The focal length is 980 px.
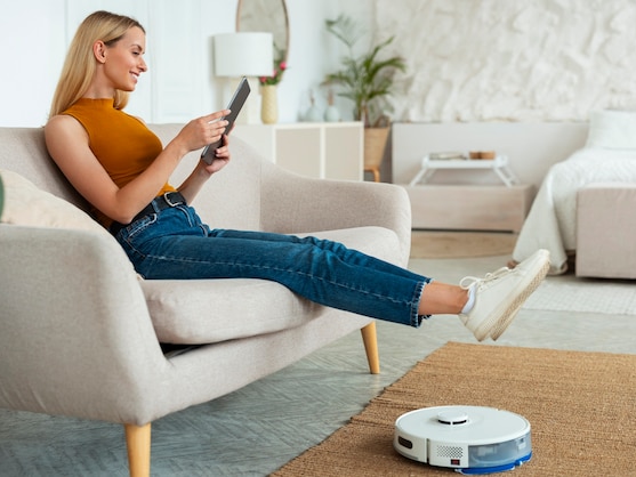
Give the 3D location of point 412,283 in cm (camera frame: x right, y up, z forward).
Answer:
(21, -10, 213)

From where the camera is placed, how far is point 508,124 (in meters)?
7.03

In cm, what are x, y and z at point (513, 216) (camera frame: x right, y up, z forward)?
(130, 15, 652)

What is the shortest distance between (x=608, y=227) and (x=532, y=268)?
2.48 metres

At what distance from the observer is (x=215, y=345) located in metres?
2.04

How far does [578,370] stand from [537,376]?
0.50 ft

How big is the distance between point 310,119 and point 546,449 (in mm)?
4457

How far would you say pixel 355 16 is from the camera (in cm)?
746

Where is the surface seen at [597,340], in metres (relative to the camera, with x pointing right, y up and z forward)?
(0.96, -0.35, 3.37)

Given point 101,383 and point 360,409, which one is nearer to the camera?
point 101,383

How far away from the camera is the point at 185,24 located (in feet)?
17.3

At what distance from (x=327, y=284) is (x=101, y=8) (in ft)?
9.30

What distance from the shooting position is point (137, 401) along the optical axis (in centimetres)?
181

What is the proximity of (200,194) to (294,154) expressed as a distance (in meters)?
2.93

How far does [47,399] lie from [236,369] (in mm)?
403

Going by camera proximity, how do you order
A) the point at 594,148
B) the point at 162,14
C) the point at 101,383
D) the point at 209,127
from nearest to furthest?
the point at 101,383 → the point at 209,127 → the point at 162,14 → the point at 594,148

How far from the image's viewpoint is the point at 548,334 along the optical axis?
347 centimetres

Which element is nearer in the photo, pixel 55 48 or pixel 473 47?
pixel 55 48

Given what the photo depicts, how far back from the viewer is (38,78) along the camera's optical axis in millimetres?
4184

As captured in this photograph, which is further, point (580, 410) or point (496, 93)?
point (496, 93)

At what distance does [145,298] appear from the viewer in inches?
75.8

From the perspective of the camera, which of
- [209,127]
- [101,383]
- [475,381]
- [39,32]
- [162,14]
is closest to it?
[101,383]

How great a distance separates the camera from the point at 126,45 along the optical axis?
247 cm
